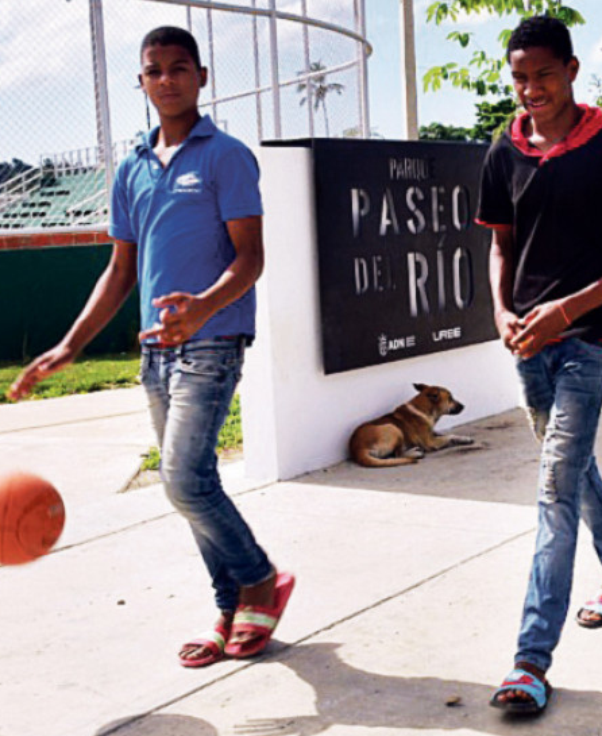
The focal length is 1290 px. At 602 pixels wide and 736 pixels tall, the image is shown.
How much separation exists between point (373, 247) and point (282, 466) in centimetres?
141

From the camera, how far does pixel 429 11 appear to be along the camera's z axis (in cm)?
1371

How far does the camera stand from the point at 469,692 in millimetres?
3772

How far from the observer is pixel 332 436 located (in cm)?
723

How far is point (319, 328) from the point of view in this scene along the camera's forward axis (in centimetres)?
714

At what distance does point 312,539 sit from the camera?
221 inches

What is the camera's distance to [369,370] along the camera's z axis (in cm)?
751

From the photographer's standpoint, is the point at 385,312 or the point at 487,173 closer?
the point at 487,173

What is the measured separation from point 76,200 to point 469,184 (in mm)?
6532

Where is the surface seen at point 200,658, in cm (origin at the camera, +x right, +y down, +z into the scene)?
(-32, 92, 413)

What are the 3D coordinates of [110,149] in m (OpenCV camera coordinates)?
(-1.85, -2.12, 12.51)

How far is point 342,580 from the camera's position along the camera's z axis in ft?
16.4

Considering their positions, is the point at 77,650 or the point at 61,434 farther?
the point at 61,434

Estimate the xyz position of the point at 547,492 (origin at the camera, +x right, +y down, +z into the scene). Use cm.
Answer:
(71, 36, 368)

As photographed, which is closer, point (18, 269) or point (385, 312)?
point (385, 312)

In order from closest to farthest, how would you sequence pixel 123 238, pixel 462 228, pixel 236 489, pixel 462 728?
pixel 462 728
pixel 123 238
pixel 236 489
pixel 462 228

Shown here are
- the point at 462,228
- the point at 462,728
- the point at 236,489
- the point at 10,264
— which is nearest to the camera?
the point at 462,728

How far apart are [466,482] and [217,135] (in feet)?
10.4

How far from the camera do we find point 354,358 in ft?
23.9

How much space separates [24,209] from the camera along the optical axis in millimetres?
13317

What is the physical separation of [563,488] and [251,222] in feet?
3.92

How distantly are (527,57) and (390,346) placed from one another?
4.02m

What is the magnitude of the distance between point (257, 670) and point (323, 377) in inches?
128
